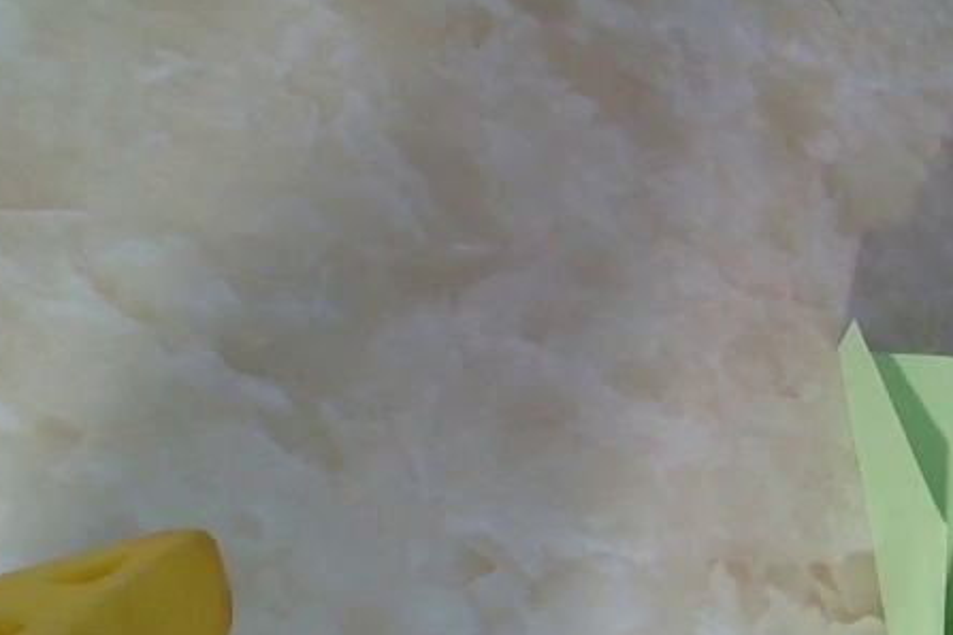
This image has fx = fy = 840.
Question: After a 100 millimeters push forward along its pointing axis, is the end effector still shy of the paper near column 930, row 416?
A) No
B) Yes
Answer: B)

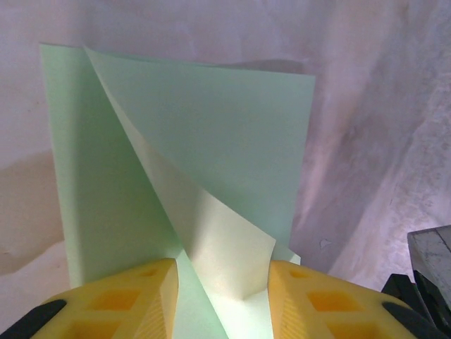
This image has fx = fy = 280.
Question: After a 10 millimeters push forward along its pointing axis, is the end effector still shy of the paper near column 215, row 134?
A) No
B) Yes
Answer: B)

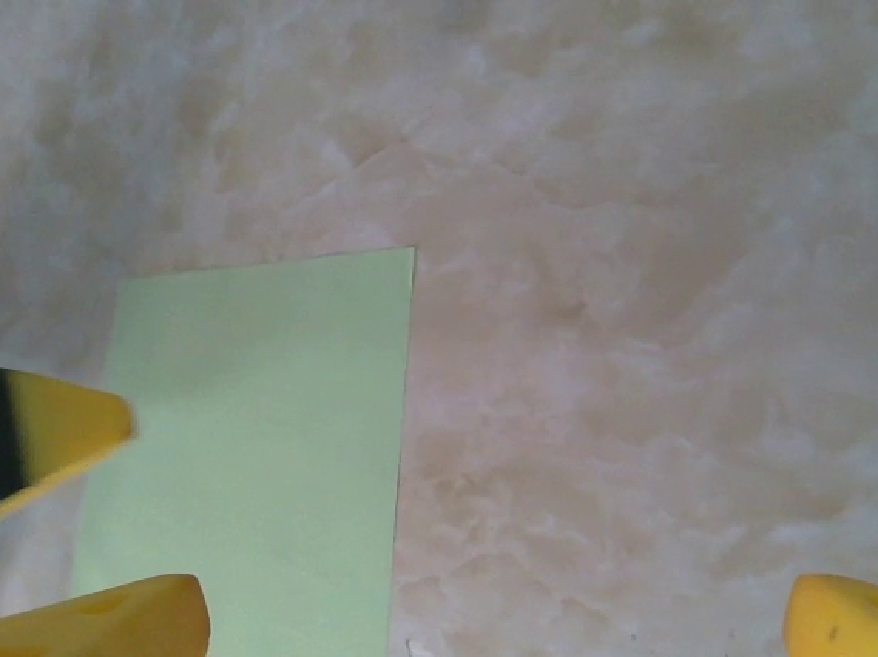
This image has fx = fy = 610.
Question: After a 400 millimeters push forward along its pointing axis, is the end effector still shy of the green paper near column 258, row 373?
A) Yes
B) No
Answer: B)

